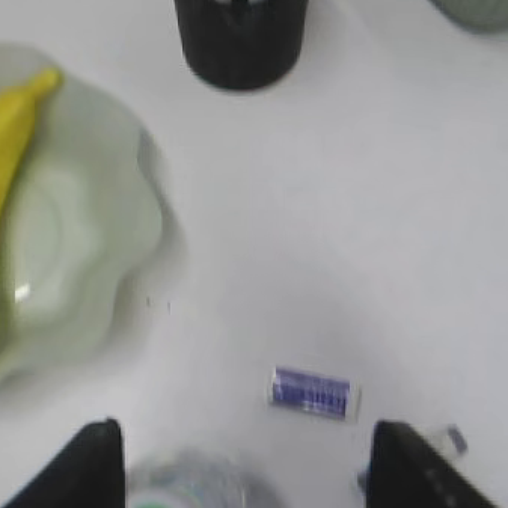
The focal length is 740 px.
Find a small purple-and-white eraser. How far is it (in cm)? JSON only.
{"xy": [317, 391], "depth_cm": 42.5}
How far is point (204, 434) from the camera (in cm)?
42.4
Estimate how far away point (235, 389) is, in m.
0.43
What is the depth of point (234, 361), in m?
0.43
